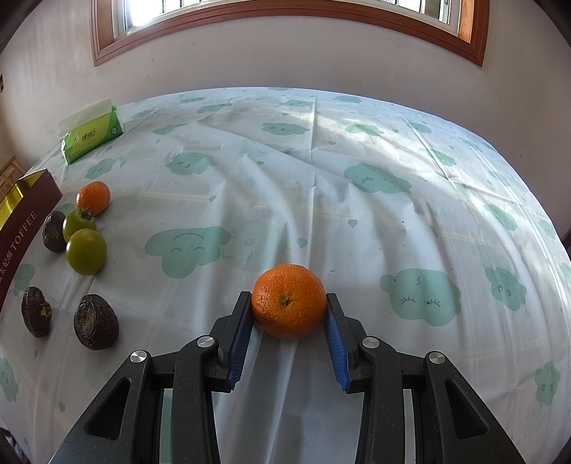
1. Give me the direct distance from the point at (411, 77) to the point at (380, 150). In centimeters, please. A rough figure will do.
55cm
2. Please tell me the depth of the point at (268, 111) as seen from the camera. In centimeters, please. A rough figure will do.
34cm
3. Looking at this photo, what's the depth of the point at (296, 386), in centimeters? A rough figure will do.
9cm
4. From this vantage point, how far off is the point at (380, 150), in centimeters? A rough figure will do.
26cm
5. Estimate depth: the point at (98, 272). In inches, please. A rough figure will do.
5in
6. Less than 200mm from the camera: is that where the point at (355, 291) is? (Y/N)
Y
